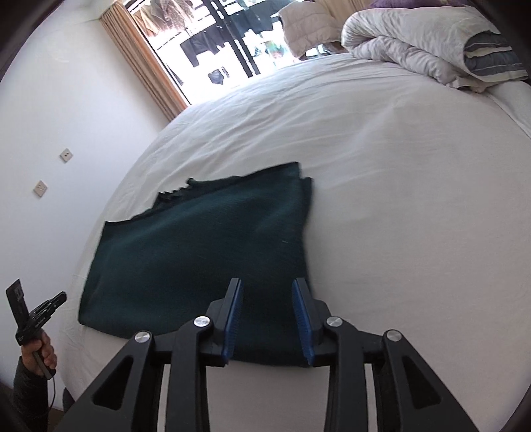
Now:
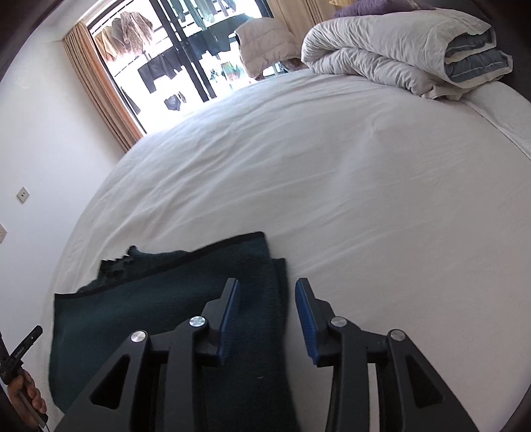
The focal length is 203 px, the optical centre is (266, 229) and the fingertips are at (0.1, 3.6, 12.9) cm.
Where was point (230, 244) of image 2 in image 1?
[274, 168]
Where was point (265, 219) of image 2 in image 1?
[301, 158]
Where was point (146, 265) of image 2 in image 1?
[203, 188]
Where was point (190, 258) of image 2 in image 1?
[241, 181]
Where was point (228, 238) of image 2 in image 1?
[273, 166]
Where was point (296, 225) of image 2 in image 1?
[323, 162]
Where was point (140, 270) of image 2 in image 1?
[198, 192]
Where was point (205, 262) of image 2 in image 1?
[252, 183]
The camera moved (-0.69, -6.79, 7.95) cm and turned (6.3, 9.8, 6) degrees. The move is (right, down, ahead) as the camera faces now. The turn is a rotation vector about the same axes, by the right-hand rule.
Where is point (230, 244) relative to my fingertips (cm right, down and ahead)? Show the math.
In image 1: (274, 168)
Lens distortion: small
Corrected for the turn = (274, 168) rotated by (-6.3, -9.8, -6) degrees = (234, 192)
Disparity in y = 192 - 244 = -52 px
Pixels from centre = 192 - 229 = -37 px
Depth = (focal length * move down - pixels from centre * move ahead) / disparity = (203 * (-6.79) - (-37) * 7.95) / (-52) = (-1378.37 - (-294.15)) / (-52) = -1084.22 / (-52) = 20.9 cm
Right of the camera = (x - centre x) * depth / focal length = (230 - 266) * 20.9 / 203 = -3.7 cm
Down from the camera = (y - centre y) * depth / focal length = (244 - 229) * 20.9 / 203 = 1.5 cm
Offset = (right, down, depth) - fingertips = (-3.7, 1.5, 20.9) - (0.1, 3.6, 12.9) = (-3.8, -2.1, 8.0) cm
Between the fingers? no
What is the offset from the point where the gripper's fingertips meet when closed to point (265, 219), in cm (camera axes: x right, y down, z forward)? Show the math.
In image 1: (301, 158)
Lens distortion: too large to triangulate
Depth ~ 23.2 cm
Right of the camera = (x - centre x) * depth / focal length = (265 - 266) * 23.2 / 203 = -0.1 cm
Down from the camera = (y - centre y) * depth / focal length = (219 - 229) * 23.2 / 203 = -1.1 cm
Offset = (right, down, depth) - fingertips = (-0.1, -1.1, 23.2) - (0.1, 3.6, 12.9) = (-0.2, -4.7, 10.3) cm
Between the fingers? no
